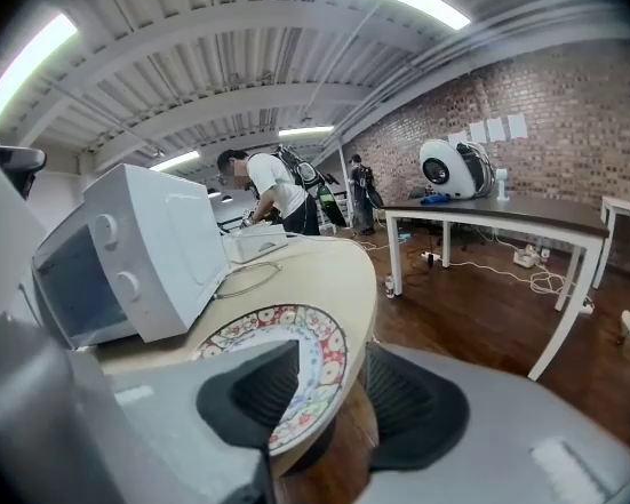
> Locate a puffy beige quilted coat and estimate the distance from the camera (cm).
I can't find the puffy beige quilted coat in this picture.
